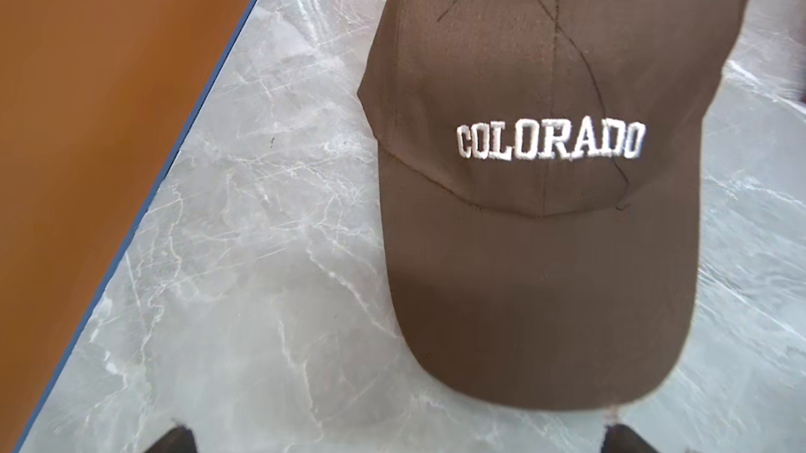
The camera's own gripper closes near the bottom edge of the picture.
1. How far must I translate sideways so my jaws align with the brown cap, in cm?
Compared with the fingertips, the brown cap sits off to the side by 5.7 cm right.
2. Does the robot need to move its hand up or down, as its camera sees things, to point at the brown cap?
For the fingers to point right at the brown cap, the wrist-cam view says move up.
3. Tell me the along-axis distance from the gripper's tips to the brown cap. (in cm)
The gripper's remaining advance to be level with the brown cap is 9.9 cm.
